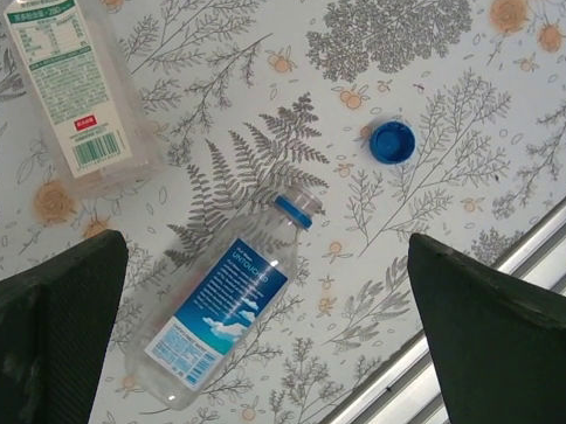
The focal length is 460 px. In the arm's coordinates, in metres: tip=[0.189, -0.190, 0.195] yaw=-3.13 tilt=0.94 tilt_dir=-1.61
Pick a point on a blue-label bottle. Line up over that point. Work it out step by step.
Blue-label bottle: pixel (225, 305)
Going straight down, the gripper lands at: (252, 228)
Offset right in the image ≈ -0.018 m
Offset up in the image ≈ -0.046 m
Image right, in the arm's axes = (cos(yaw), sin(yaw)) = (cos(-3.13), sin(-3.13)) = (-1.000, -0.012)
Image up, in the arm's axes = (-sin(yaw), cos(yaw)) = (0.012, -1.000)
Move = offset right × image right + offset up × image up = -0.018 × (-1.000, -0.012) + (-0.046) × (0.012, -1.000) = (0.017, 0.046) m
Goal = tip + move = (0.189, -0.190) + (0.017, 0.046) = (0.206, -0.144) m
Distance to move = √(0.017² + 0.046²) = 0.049 m
Lined up before moving (within 0.02 m)? 0.049 ≥ 0.02, so no
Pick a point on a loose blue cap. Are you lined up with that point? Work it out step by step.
Loose blue cap: pixel (392, 140)
Going straight down, the gripper lands at: (252, 228)
Offset right in the image ≈ 0.105 m
Offset up in the image ≈ 0.064 m
Image right, in the arm's axes = (cos(yaw), sin(yaw)) = (cos(-3.13), sin(-3.13)) = (-1.000, -0.012)
Image up, in the arm's axes = (-sin(yaw), cos(yaw)) = (0.012, -1.000)
Move = offset right × image right + offset up × image up = 0.105 × (-1.000, -0.012) + 0.064 × (0.012, -1.000) = (-0.104, -0.065) m
Goal = tip + move = (0.189, -0.190) + (-0.104, -0.065) = (0.085, -0.255) m
Distance to move = √((-0.104)² + (-0.065)²) = 0.123 m
Lined up (within 0.02 m)? 0.123 ≥ 0.02, so no
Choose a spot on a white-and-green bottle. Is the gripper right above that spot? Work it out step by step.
White-and-green bottle: pixel (67, 77)
Going straight down, the gripper lands at: (252, 228)
Offset right in the image ≈ -0.111 m
Offset up in the image ≈ 0.090 m
Image right, in the arm's axes = (cos(yaw), sin(yaw)) = (cos(-3.13), sin(-3.13)) = (-1.000, -0.012)
Image up, in the arm's axes = (-sin(yaw), cos(yaw)) = (0.012, -1.000)
Move = offset right × image right + offset up × image up = -0.111 × (-1.000, -0.012) + 0.090 × (0.012, -1.000) = (0.112, -0.089) m
Goal = tip + move = (0.189, -0.190) + (0.112, -0.089) = (0.301, -0.279) m
Distance to move = √(0.112² + (-0.089)²) = 0.143 m
Lined up (within 0.02 m)? 0.143 ≥ 0.02, so no
